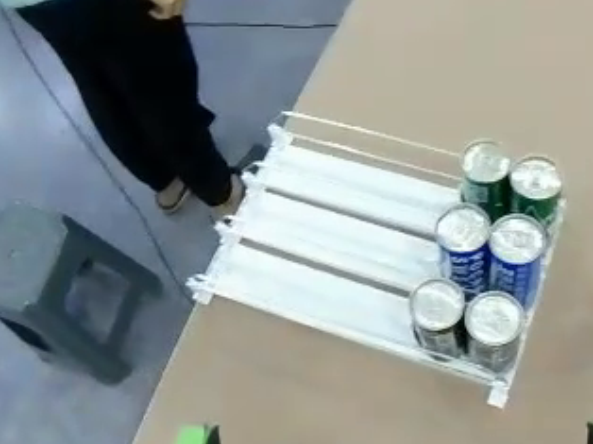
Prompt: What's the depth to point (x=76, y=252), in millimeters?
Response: 1570

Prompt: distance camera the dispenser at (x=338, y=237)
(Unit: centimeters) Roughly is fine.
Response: 80

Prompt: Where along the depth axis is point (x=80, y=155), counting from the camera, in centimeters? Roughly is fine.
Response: 224

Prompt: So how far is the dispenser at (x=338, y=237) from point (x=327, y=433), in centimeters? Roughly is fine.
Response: 23

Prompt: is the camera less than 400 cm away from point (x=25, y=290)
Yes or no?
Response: Yes

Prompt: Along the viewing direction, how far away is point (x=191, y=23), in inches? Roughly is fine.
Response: 94

